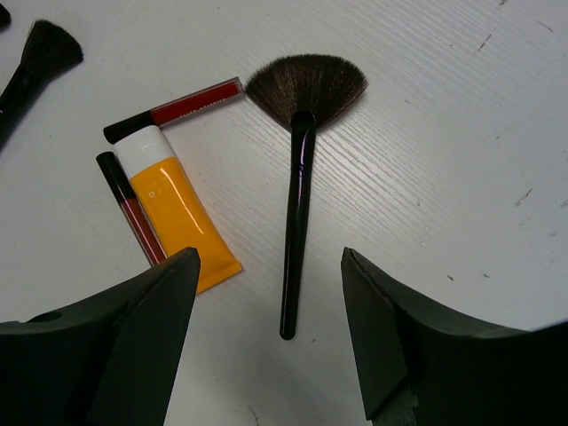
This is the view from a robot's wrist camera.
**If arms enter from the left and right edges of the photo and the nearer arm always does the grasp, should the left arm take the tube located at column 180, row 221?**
yes

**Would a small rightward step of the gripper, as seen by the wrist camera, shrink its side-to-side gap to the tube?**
no

